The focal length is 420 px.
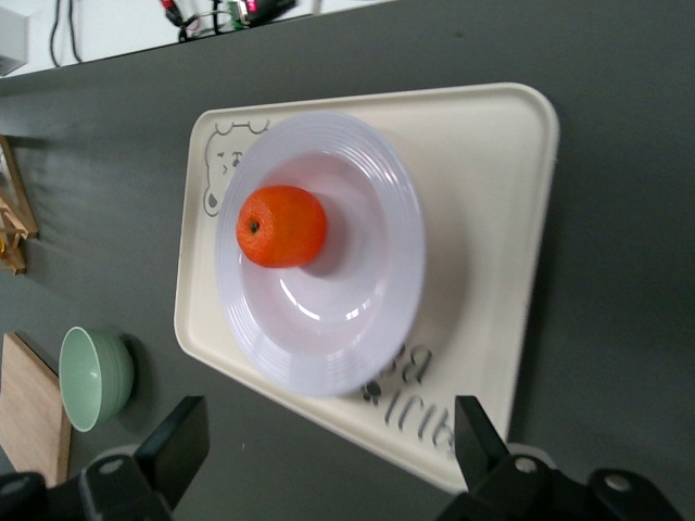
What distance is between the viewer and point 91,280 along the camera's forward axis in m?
0.652

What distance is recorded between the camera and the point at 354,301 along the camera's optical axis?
1.130ft

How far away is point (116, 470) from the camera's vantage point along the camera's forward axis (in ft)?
0.348

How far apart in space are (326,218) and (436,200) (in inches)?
3.97

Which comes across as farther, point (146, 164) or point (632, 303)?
point (146, 164)

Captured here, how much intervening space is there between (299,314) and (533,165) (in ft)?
0.748

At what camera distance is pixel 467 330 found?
0.935 ft

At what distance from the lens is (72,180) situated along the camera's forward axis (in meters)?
0.703

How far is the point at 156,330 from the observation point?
532mm

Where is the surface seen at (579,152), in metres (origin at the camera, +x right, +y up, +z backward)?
(0.135, 0.065, -0.247)

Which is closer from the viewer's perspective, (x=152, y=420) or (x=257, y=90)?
(x=257, y=90)

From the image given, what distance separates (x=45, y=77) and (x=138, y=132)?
0.401 meters

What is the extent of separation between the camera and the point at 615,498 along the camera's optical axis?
0.091m

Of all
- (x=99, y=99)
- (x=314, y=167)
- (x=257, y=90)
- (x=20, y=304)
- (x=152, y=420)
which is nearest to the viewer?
(x=314, y=167)

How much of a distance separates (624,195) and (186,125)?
0.455m

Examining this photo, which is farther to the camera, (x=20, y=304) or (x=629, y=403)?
(x=20, y=304)

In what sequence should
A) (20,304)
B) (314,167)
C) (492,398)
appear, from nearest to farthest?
(492,398) < (314,167) < (20,304)

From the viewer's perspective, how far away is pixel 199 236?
1.553 ft

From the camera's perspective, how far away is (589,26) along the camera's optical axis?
244 mm

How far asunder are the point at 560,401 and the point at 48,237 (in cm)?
86.8

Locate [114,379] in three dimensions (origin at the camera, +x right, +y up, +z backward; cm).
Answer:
(-29.6, -14.7, -52.1)

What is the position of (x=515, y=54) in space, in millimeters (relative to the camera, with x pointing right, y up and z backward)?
(106, 134, -269)

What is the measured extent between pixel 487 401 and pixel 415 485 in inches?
3.64
